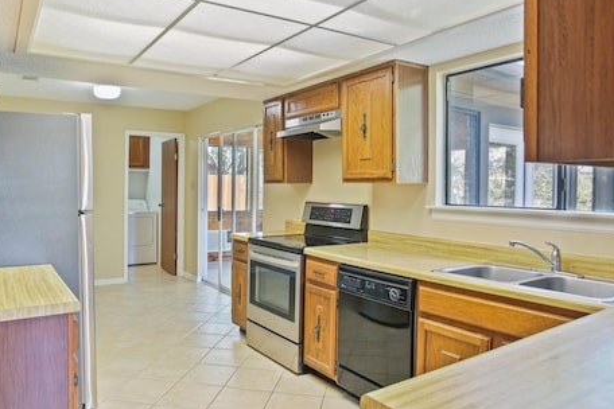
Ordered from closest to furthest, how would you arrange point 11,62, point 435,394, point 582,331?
point 435,394
point 582,331
point 11,62

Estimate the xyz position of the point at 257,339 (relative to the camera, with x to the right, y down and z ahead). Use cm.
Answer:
(-39, 105, 371)

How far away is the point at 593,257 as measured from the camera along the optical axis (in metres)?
2.35

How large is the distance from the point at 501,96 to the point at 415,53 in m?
0.61

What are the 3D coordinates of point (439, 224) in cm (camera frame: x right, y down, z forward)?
(86, 12, 310)

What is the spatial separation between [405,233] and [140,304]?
319cm

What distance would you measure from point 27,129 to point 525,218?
2748 millimetres

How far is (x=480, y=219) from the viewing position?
2.85 m

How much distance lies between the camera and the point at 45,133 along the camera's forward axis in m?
2.53

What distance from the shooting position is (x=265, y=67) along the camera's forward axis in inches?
136

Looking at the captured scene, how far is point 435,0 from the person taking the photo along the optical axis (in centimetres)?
219

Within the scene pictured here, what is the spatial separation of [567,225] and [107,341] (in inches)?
137

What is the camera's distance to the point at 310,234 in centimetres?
403

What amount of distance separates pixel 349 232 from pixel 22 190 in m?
2.23

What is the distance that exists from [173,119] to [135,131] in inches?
21.7

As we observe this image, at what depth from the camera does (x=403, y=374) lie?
255 cm

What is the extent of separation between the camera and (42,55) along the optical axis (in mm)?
2956

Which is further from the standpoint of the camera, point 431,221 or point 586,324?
point 431,221

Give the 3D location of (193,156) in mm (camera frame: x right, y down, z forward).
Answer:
(-1542, -651, 6317)

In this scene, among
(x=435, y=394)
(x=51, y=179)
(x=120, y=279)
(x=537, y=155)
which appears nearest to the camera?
(x=537, y=155)

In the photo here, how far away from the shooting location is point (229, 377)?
3.24 metres

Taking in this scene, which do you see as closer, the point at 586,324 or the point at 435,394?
the point at 435,394

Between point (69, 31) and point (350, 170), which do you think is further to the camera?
point (350, 170)
